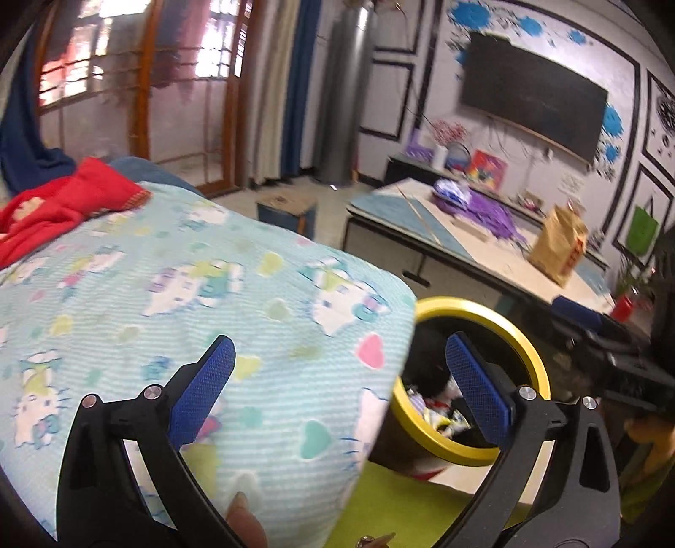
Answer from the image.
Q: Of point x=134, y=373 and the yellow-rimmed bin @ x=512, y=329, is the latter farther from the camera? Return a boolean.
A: True
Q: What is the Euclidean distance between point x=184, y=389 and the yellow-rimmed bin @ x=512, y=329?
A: That's roughly 45.5 cm.
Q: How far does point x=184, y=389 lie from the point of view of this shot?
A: It's 6.6 cm away.
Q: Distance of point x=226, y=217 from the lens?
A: Point x=226, y=217 sits about 39.7 cm away.
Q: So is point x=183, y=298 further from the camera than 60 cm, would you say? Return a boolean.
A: False
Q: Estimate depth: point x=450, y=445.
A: It's roughly 20.0 cm from the lens.
